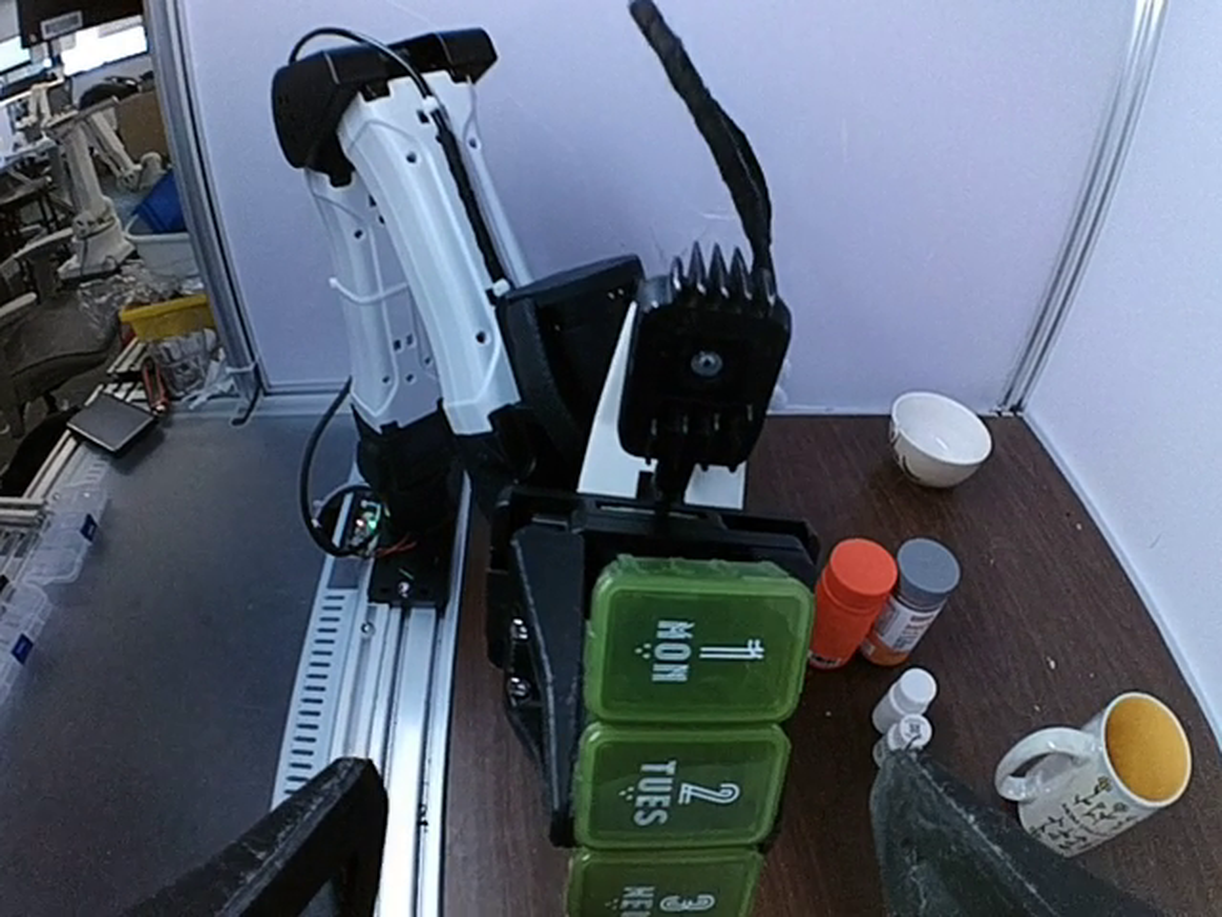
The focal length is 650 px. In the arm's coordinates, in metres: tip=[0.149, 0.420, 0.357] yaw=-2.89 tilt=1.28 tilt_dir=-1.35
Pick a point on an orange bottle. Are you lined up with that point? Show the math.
Orange bottle: pixel (860, 577)
Going straight down, the gripper lands at: (621, 843)
Gap right in the picture ≈ 0.180 m
Gap up in the picture ≈ 0.233 m
Picture right, in the arm's axes = (cos(yaw), sin(yaw)) = (cos(-2.89), sin(-2.89)) = (-0.969, -0.249)
Picture up, in the arm's axes = (-sin(yaw), cos(yaw)) = (0.249, -0.969)
Move = gap right × picture right + gap up × picture up = 0.180 × (-0.969, -0.249) + 0.233 × (0.249, -0.969) = (-0.116, -0.271) m
New position = tip + move = (0.149, 0.420) + (-0.116, -0.271) = (0.033, 0.149) m
Distance to move = √((-0.116)² + (-0.271)²) = 0.295 m
Lined up (within 0.02 m)? 0.295 ≥ 0.02, so no
